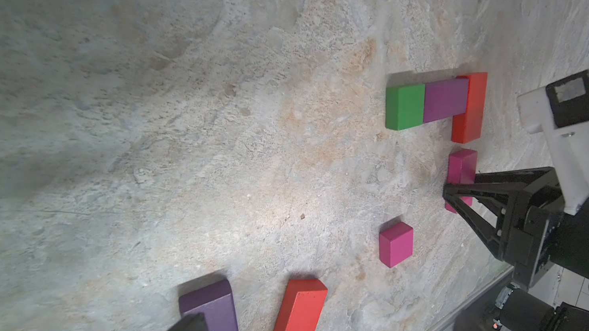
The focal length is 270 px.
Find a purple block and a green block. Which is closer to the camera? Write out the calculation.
Purple block: pixel (210, 300), depth ≈ 15.8 cm
Green block: pixel (404, 105), depth ≈ 20.1 cm
Comparison: 15.8 < 20.1
Closer to the camera: purple block
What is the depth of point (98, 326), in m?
0.141
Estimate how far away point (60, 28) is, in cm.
10.8
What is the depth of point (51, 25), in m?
0.106
